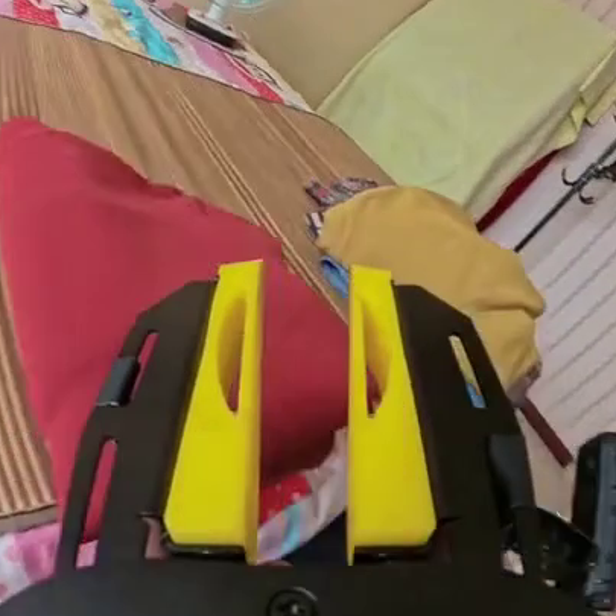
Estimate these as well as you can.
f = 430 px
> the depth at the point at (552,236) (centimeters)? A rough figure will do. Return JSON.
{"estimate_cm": 205}
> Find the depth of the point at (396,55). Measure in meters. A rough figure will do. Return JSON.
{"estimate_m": 2.19}
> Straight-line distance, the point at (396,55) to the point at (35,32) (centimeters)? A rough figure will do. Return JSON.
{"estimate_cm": 208}
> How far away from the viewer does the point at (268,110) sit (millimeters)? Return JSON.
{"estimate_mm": 1121}
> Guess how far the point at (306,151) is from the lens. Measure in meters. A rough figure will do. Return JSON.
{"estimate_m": 1.03}
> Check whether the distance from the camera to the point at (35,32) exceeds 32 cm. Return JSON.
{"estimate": true}
